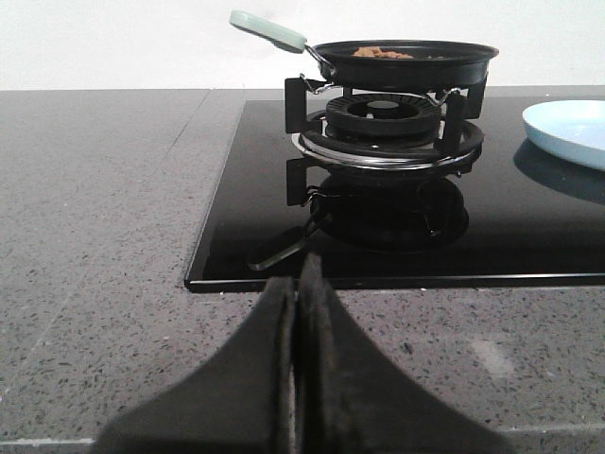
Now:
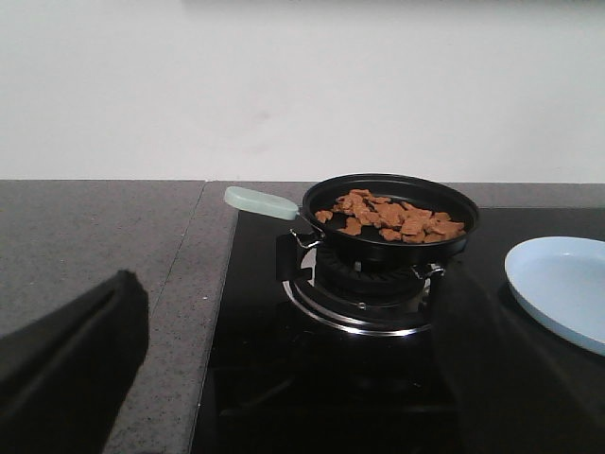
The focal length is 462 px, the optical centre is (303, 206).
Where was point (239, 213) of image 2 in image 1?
[245, 104]
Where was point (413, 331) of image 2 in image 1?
[430, 165]
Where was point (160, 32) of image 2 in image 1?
out of view
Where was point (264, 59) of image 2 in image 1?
out of view
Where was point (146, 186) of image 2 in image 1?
[149, 92]
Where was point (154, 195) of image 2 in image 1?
[158, 97]
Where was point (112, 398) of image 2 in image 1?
on the gripper
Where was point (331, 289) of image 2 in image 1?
[343, 139]
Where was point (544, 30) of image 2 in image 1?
out of view
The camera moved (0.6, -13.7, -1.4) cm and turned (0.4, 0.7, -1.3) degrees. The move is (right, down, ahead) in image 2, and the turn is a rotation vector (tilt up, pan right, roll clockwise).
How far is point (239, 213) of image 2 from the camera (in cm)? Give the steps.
Match in image 1: (245, 104)
Lens distortion: small
Without the rotation = (245, 104) rotated by (-0.4, -0.7, 1.3) degrees = (242, 106)
Shift in y = 106 − 213 = -107 px
Pixels from centre = 106 − 206 = -100 px
Depth = (focal length × move down − pixels from centre × move ahead) / shift = (462 × (-13.7) − (-100) × (-1.4)) / (-107) = (-6329.4 − 140) / (-107) = -6469.4 / (-107) = 60.5 cm
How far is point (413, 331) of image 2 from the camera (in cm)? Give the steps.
Match in image 1: (430, 165)
Lens distortion: small
Without the rotation = (430, 165) rotated by (-0.4, -0.7, 1.3) degrees = (425, 171)
Shift in y = 171 − 331 = -160 px
Pixels from centre = 171 − 206 = -35 px
Depth = (focal length × move down − pixels from centre × move ahead) / shift = (462 × (-13.7) − (-35) × (-1.4)) / (-160) = (-6329.4 − 49) / (-160) = -6378.4 / (-160) = 39.9 cm
